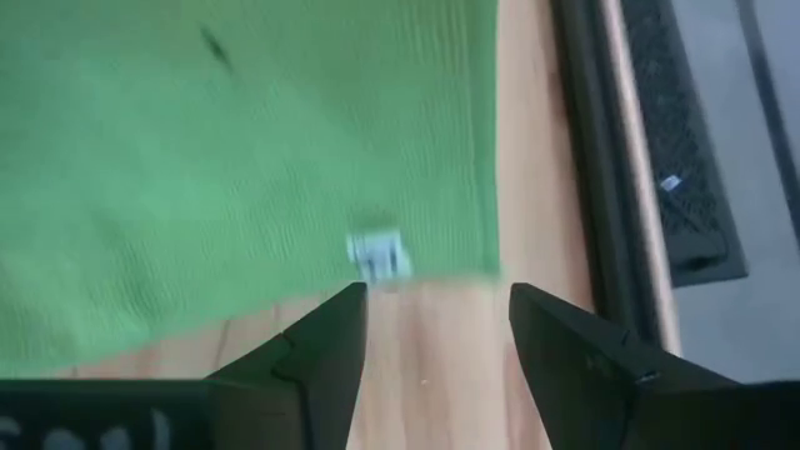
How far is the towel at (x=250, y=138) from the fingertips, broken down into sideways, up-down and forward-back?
Expressed in the hand's own frame, the displacement to the towel at (x=250, y=138) is 76 mm left, 30 mm up and 82 mm forward.
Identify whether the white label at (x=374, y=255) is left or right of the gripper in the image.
To center on the white label at (x=374, y=255), the arm must translate left.
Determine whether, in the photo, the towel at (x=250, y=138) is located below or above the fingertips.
In the photo, the towel at (x=250, y=138) is above the fingertips.
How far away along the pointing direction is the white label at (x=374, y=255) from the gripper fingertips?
The forward distance from the fingertips along the tool axis to the white label at (x=374, y=255) is 68 mm.
